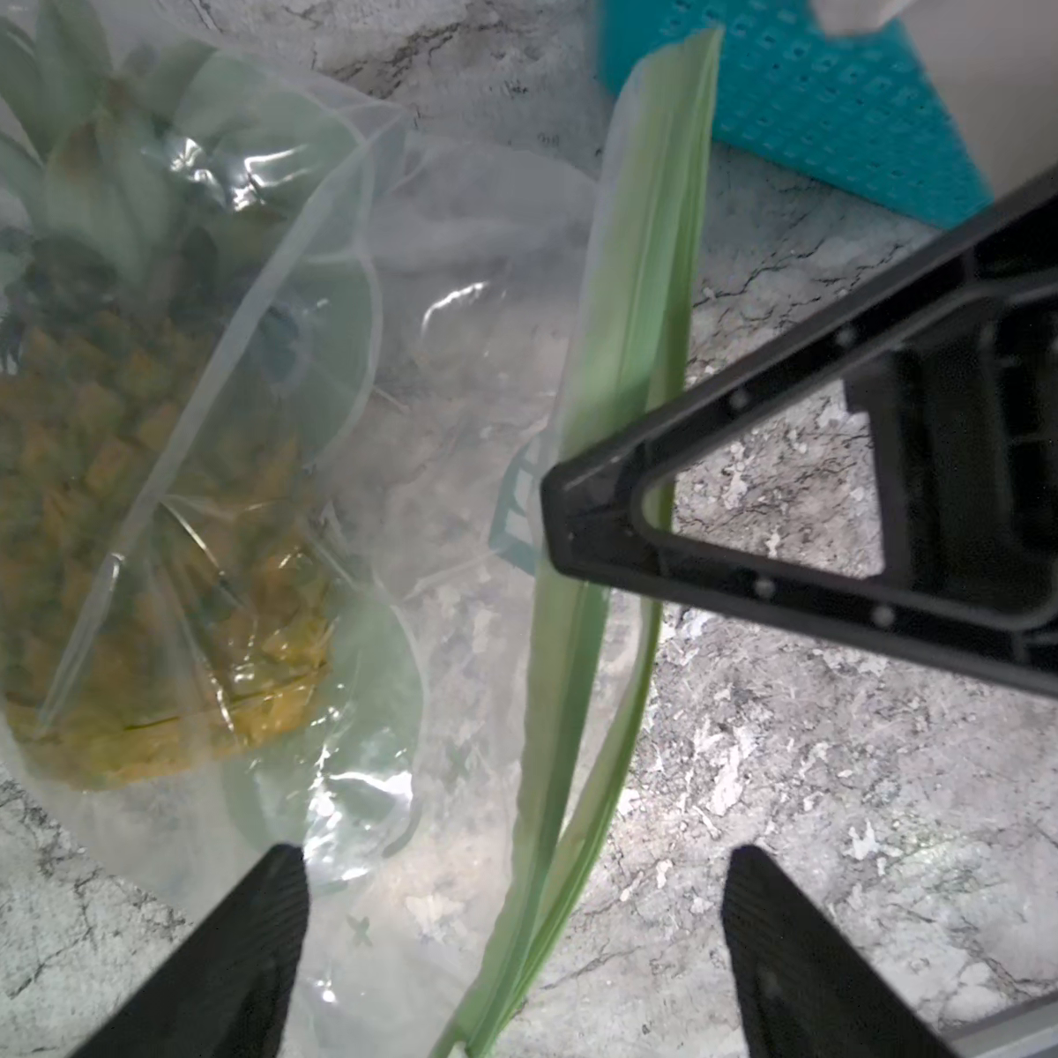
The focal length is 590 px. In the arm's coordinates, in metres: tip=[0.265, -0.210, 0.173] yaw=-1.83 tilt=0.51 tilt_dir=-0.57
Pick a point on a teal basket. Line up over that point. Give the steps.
Teal basket: at (830, 104)
Where the gripper would land: (442, 672)
Gap right in the image ≈ 0.144 m
Gap up in the image ≈ 0.207 m
Image right, in the arm's axes = (cos(yaw), sin(yaw)) = (cos(-1.83), sin(-1.83)) = (-0.256, -0.967)
Image up, in the arm's axes = (-sin(yaw), cos(yaw)) = (0.967, -0.256)
Move = gap right × image right + gap up × image up = 0.144 × (-0.256, -0.967) + 0.207 × (0.967, -0.256) = (0.163, -0.192) m
Target = tip + move = (0.265, -0.210) + (0.163, -0.192) = (0.428, -0.402) m
Distance to move = √(0.163² + (-0.192)²) = 0.252 m
Lined up to begin with (within 0.02 m)? 0.252 ≥ 0.02, so no
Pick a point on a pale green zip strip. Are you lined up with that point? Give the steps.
Pale green zip strip: at (637, 310)
Where the gripper would land: (442, 672)
Gap right in the image ≈ 0.019 m
Gap up in the image ≈ 0.083 m
Image right, in the arm's axes = (cos(yaw), sin(yaw)) = (cos(-1.83), sin(-1.83)) = (-0.256, -0.967)
Image up, in the arm's axes = (-sin(yaw), cos(yaw)) = (0.967, -0.256)
Move = gap right × image right + gap up × image up = 0.019 × (-0.256, -0.967) + 0.083 × (0.967, -0.256) = (0.075, -0.040) m
Target = tip + move = (0.265, -0.210) + (0.075, -0.040) = (0.340, -0.250) m
Distance to move = √(0.075² + (-0.040)²) = 0.085 m
Lined up (within 0.02 m)? 0.085 ≥ 0.02, so no
